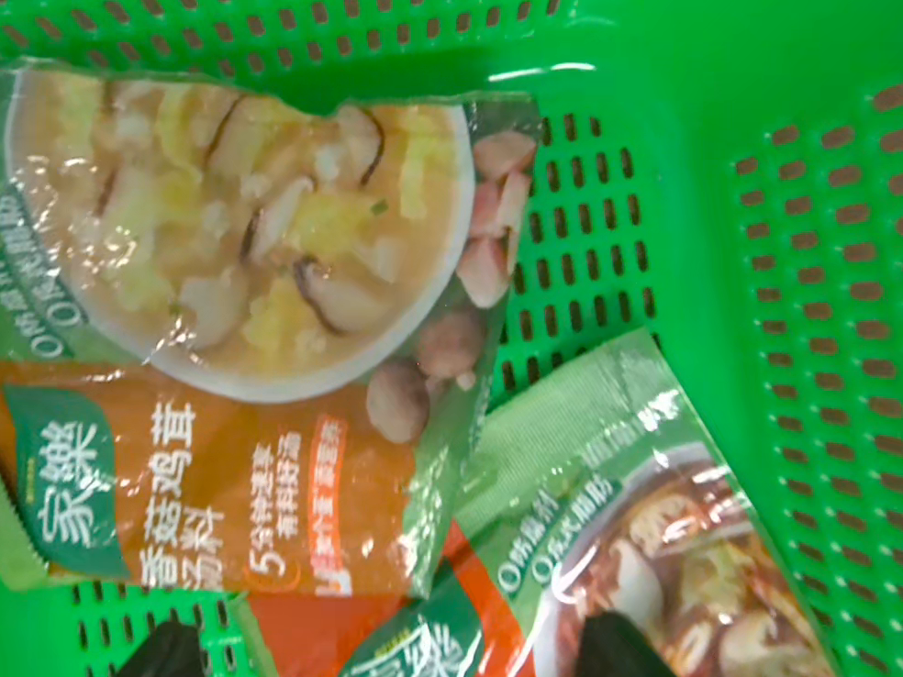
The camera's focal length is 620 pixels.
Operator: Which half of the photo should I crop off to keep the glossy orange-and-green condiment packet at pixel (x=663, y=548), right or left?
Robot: left
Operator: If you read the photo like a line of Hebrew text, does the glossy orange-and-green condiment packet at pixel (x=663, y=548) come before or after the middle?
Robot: before
